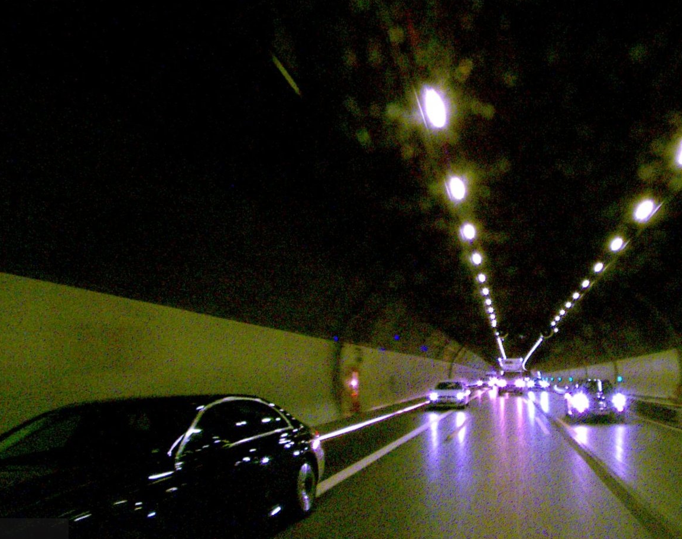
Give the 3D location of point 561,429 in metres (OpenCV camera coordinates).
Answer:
(6.24, 4.43, 14.12)

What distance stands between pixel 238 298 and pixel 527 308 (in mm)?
41884

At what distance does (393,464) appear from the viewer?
10.4 metres

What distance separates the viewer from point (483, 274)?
30.4 metres

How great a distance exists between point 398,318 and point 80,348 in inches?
741

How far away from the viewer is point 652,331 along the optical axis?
3041 cm

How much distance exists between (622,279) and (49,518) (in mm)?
29436

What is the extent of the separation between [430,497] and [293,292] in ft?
32.8

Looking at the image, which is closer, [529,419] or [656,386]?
[529,419]

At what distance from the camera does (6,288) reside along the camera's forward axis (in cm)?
893

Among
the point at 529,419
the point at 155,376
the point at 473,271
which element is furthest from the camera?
the point at 473,271

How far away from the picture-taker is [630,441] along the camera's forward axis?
1078 centimetres

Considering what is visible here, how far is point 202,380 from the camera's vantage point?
13.2 m

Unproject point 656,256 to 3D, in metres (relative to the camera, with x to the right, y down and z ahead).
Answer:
(13.61, -1.02, 21.34)

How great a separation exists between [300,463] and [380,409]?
67.9 feet

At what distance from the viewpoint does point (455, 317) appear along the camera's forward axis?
4059 cm

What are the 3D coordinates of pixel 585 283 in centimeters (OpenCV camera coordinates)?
(1522, 36, 3170)

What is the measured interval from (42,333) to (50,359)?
427mm

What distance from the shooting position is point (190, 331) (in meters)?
12.7

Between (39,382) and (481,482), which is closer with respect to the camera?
(481,482)

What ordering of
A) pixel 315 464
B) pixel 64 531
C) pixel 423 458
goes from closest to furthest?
1. pixel 64 531
2. pixel 315 464
3. pixel 423 458

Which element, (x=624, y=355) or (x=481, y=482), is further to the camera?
(x=624, y=355)

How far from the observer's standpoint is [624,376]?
41.6 meters
